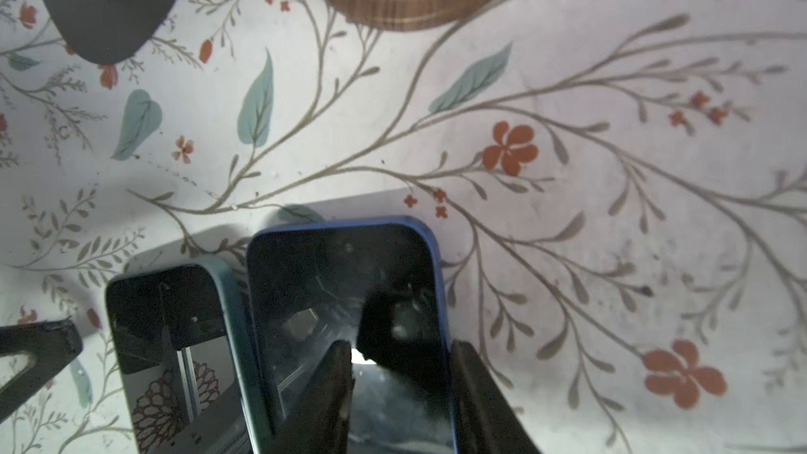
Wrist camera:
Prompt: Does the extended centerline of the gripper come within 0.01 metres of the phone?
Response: no

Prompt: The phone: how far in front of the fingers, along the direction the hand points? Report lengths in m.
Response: 0.018 metres

